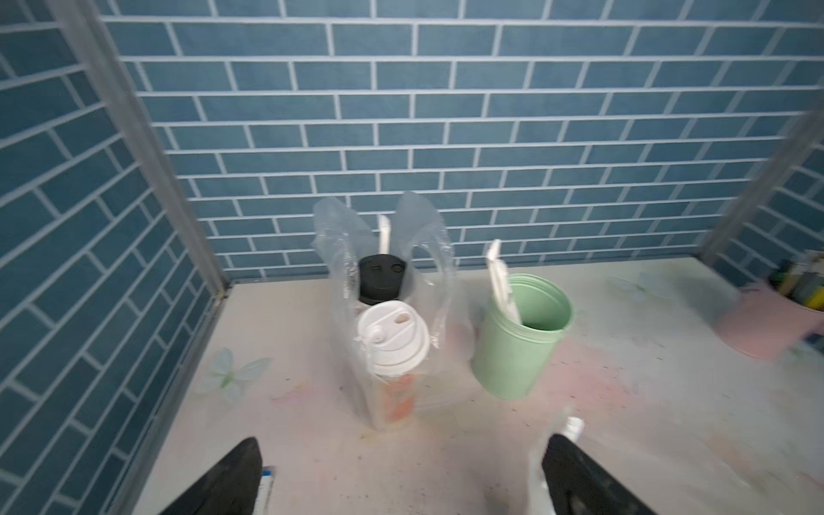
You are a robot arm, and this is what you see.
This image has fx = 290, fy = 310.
(1) What's the camera's distance to the mint-green cylinder near [513, 349]?
A. 657 mm
B. 1105 mm
C. 391 mm
Solution: C
(2) Distance from the end of the fingers to the plastic carrier bag near [450, 381], please.
A. 399 mm
B. 188 mm
Solution: A
(3) Is the target, the mint-green cylinder near [513, 349], left or right of where the fingers are?
A. right
B. left
Solution: A
